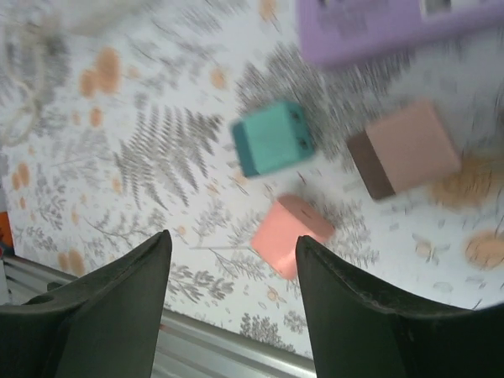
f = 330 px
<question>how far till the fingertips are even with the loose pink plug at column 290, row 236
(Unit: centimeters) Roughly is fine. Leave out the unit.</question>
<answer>4</answer>
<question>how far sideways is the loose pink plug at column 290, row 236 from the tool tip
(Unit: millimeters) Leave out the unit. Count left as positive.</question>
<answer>-36</answer>
